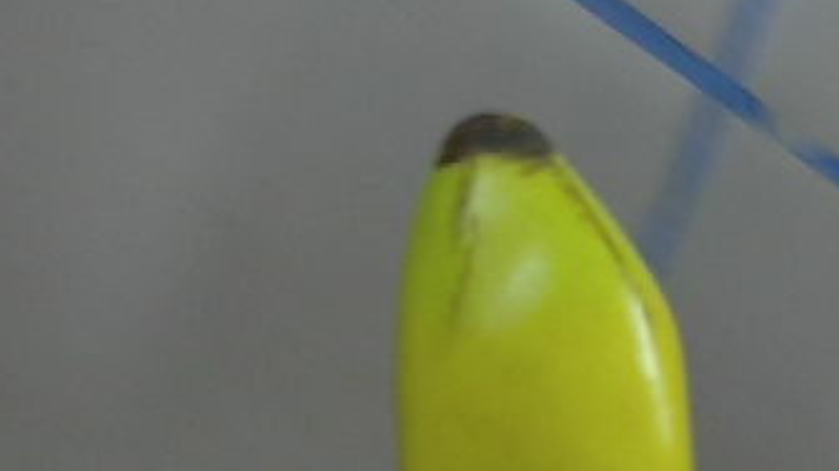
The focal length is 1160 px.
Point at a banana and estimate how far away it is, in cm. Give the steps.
Position in the image: (547, 467)
Edges: (398, 404), (685, 389)
Size in the image = √((685 − 398)² + (404 − 389)²) = 287 px
Physical size ≈ 3.1 cm
Distance = focal length × physical size ÷ size in the image = 1160 × 3.1 ÷ 287 = 12.5 cm
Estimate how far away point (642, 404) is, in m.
0.12
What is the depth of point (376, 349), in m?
0.35
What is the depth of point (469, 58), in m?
0.36
